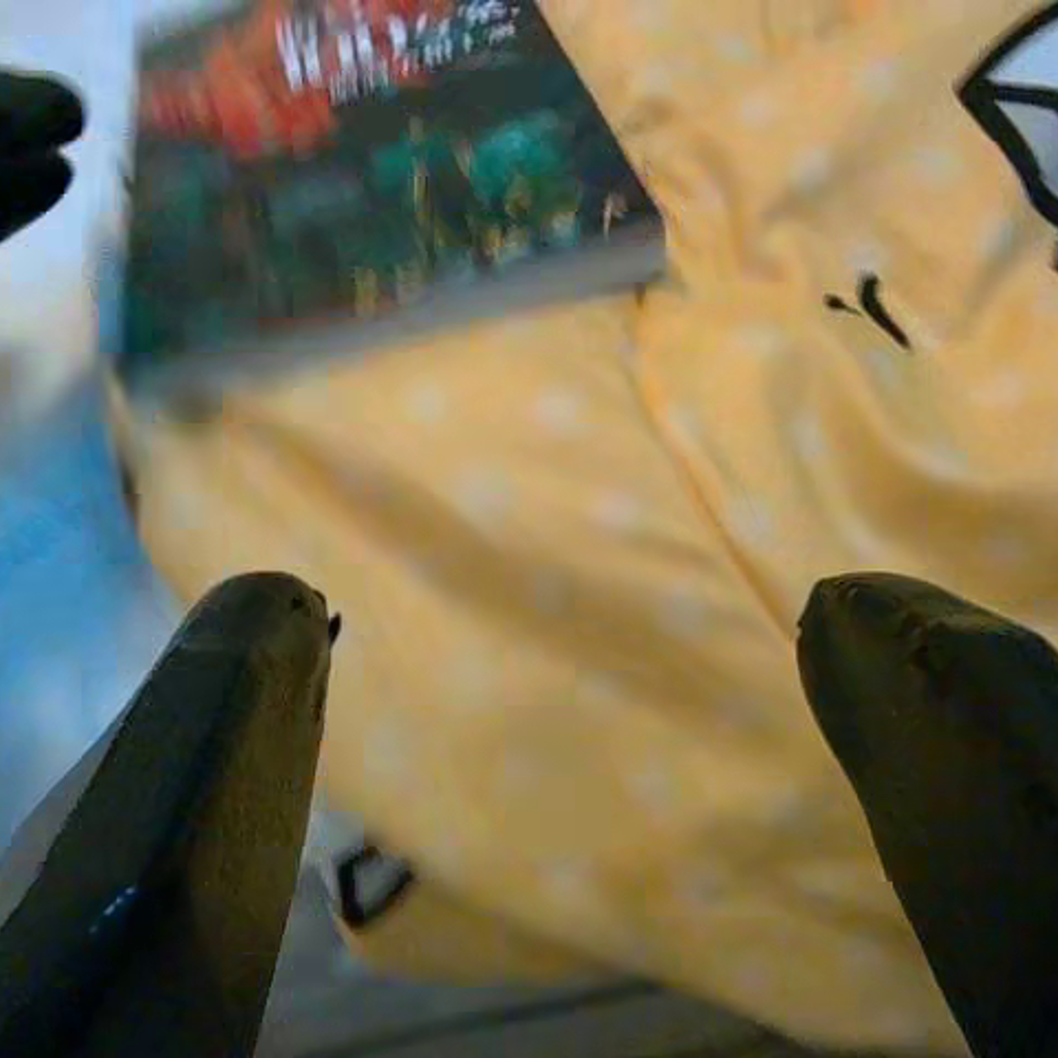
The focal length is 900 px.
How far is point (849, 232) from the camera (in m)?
0.230
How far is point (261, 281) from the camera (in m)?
0.240
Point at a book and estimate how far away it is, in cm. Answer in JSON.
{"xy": [375, 155], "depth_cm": 26.2}
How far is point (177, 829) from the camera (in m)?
0.060
